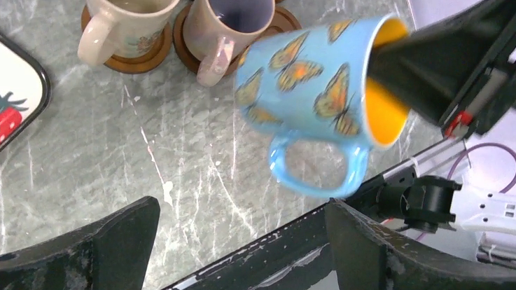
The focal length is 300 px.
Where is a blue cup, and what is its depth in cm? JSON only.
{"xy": [309, 98], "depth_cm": 19.7}
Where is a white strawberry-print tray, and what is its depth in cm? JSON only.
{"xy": [3, 87], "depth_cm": 34.0}
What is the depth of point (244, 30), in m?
0.383
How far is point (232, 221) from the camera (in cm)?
45.9
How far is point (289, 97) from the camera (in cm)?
20.8
